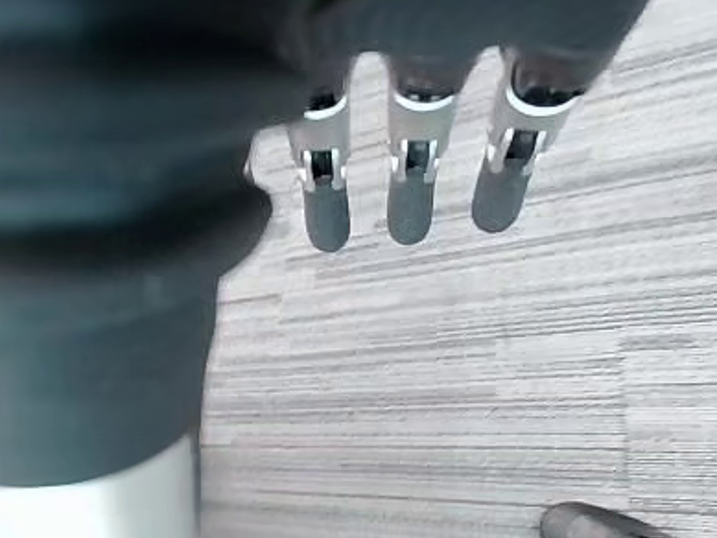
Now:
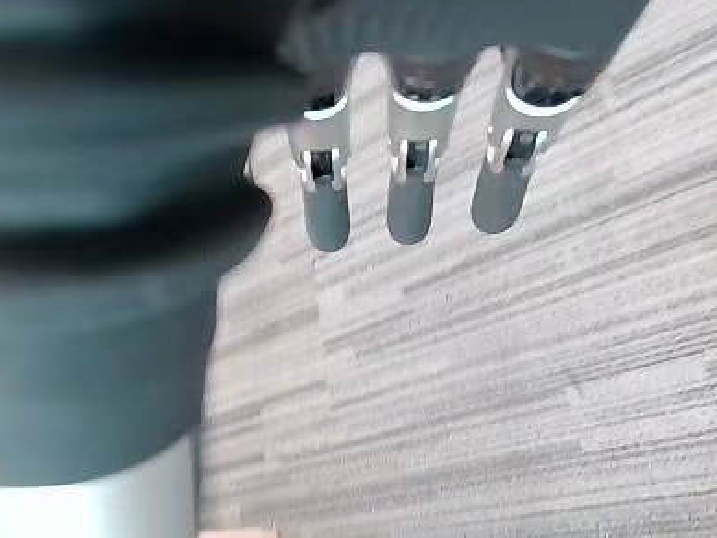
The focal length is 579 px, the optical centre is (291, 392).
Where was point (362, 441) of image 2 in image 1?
[301, 356]
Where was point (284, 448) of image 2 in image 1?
[225, 352]
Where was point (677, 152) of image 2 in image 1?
[648, 146]
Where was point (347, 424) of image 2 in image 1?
[291, 339]
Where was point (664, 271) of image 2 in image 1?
[608, 251]
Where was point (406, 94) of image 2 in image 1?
on the gripper
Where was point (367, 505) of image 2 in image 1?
[291, 416]
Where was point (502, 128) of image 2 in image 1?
on the gripper
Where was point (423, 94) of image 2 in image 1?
on the gripper
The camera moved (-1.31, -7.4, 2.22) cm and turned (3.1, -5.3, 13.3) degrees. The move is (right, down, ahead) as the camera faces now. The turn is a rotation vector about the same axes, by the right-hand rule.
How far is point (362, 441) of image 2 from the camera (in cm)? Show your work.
Same point in image 1: (301, 356)
Lens distortion: small
With the camera's turn undone = (301, 356) rotated by (-3.1, 5.3, -13.3) degrees = (349, 379)
Shift in y = 379 − 441 = -62 px
Pixels from centre = 379 − 392 = -13 px
Depth = (focal length × move down − pixels from centre × move ahead) / shift = (579 × (-7.4) − (-13) × 2.22) / (-62) = (-4284.6 − (-28.86)) / (-62) = -4255.74 / (-62) = 68.6 cm
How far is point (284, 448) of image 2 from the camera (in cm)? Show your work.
Same point in image 1: (225, 352)
Lens distortion: small
With the camera's turn undone = (225, 352) rotated by (-3.1, 5.3, -13.3) degrees = (275, 393)
Shift in y = 393 − 448 = -55 px
Pixels from centre = 393 − 392 = 1 px
Depth = (focal length × move down − pixels from centre × move ahead) / shift = (579 × (-7.4) − 1 × 2.22) / (-55) = (-4284.6 − 2.22) / (-55) = -4286.82 / (-55) = 77.9 cm
